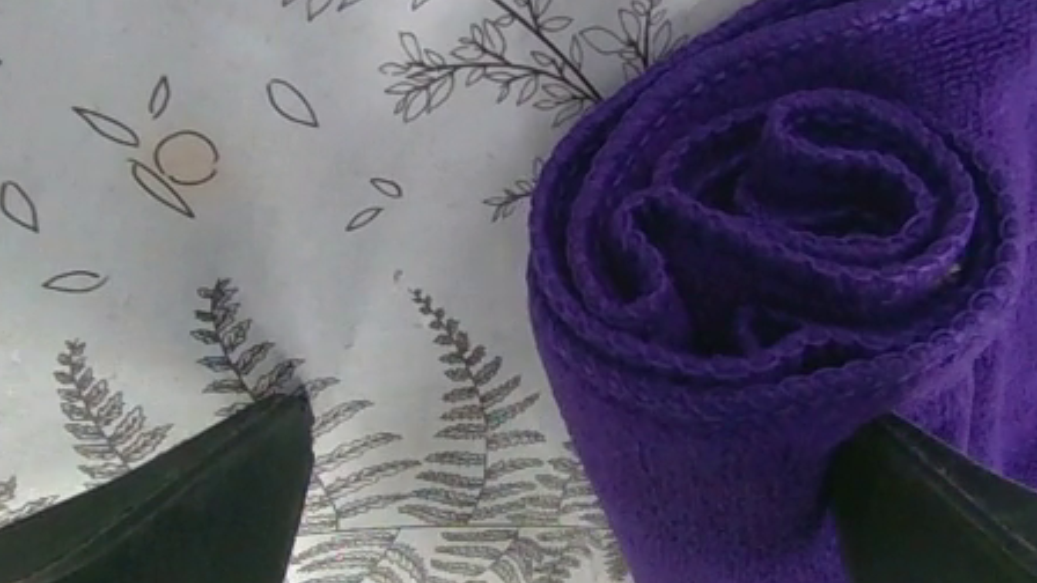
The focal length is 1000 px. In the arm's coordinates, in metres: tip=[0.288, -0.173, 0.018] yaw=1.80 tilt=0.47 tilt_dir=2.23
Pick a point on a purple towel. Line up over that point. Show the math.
Purple towel: at (832, 207)
Where the gripper would land: (563, 415)
Gap right in the picture ≈ 0.037 m
Gap up in the picture ≈ 0.032 m
Picture right, in the arm's axes = (cos(yaw), sin(yaw)) = (cos(1.80), sin(1.80)) = (-0.227, 0.974)
Picture up, in the arm's axes = (-sin(yaw), cos(yaw)) = (-0.974, -0.227)
Move = gap right * picture right + gap up * picture up = 0.037 * (-0.227, 0.974) + 0.032 * (-0.974, -0.227) = (-0.040, 0.029) m
Goal = tip + move = (0.288, -0.173) + (-0.040, 0.029) = (0.248, -0.144) m
Length of the move = sqrt((-0.040)^2 + 0.029^2) = 0.049 m
Lined up to begin with (within 0.02 m)? 0.049 >= 0.02, so no
